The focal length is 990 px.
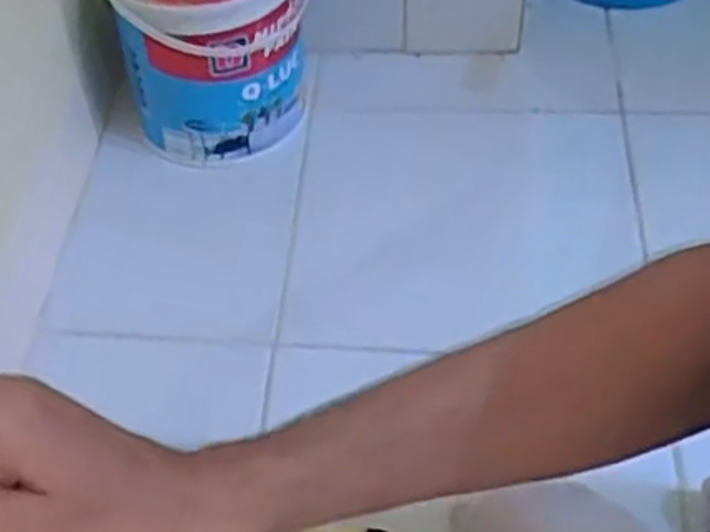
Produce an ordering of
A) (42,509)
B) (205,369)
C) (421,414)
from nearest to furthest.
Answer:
(42,509), (421,414), (205,369)

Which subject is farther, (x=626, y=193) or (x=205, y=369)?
(x=626, y=193)

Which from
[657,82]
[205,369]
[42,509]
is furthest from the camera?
[657,82]

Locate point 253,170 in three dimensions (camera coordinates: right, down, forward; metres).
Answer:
(-0.098, -0.091, 0.942)

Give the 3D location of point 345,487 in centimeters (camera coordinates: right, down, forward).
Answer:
(-0.4, 8.4, 37.7)

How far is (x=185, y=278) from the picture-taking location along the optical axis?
848 mm

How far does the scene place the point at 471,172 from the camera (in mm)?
948

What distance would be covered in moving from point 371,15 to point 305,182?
0.224m

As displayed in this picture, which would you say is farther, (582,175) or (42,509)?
(582,175)

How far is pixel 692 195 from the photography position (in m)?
0.938

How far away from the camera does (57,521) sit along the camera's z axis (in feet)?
1.113

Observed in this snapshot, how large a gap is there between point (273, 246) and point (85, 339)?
0.636 feet

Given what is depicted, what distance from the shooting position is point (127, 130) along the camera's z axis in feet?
3.232

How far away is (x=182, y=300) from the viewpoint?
32.89 inches

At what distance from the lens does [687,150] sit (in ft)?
3.149

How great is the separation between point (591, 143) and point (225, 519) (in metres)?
0.690

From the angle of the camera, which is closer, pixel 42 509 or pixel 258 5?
pixel 42 509

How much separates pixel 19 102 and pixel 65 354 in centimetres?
22.3

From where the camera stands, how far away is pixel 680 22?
1.059 m

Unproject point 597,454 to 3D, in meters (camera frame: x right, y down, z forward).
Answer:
(0.099, 0.079, 0.426)

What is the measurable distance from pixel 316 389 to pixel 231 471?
1.422 ft

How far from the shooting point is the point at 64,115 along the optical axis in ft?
2.878

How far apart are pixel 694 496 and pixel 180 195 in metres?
0.504
